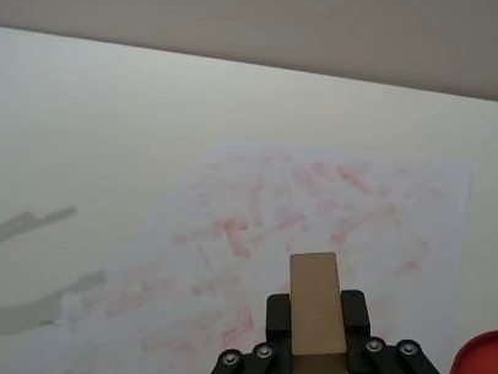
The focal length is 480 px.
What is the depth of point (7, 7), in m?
0.697
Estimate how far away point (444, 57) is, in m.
0.478
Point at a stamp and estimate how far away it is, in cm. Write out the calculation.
Position in the image: (315, 324)
Edge pixels: (290, 329), (344, 328)
Span in the image = √((344 - 290)² + (329 - 328)²) = 54 px
True span ≈ 1.7 cm
Depth = focal length × true span / span in the image = 480 × 1.7 / 54 = 15.1 cm
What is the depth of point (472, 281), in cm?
27.6
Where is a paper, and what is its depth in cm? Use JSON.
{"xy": [255, 232], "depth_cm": 31.3}
